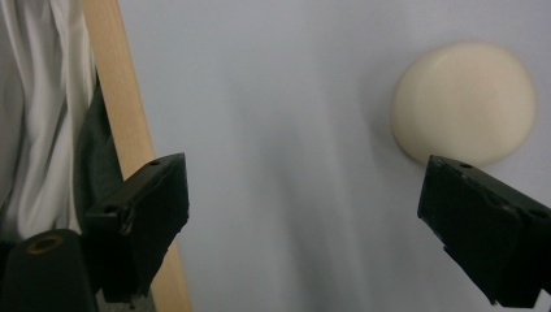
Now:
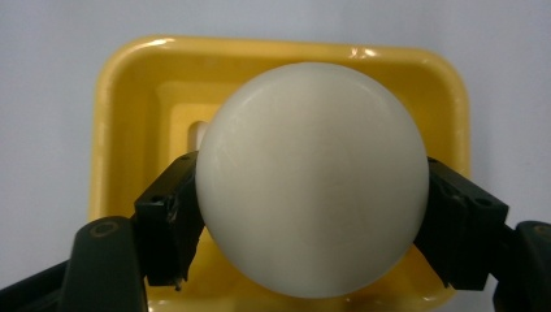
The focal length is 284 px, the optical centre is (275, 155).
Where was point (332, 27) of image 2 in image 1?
out of view
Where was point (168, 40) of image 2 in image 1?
out of view
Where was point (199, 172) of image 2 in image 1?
moved
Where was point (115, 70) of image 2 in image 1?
out of view
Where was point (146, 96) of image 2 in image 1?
out of view
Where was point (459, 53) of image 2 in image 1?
out of view
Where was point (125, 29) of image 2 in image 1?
out of view
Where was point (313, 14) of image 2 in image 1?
out of view
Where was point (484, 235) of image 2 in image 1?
on the gripper
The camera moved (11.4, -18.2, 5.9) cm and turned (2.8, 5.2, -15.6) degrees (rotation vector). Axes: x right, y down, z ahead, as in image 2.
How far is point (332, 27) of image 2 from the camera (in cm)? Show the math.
Match in image 1: out of view, so can't triangulate
Estimated depth ~ 13.5 cm
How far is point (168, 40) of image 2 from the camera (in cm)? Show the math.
Match in image 1: out of view, so can't triangulate
Estimated depth ~ 9.4 cm
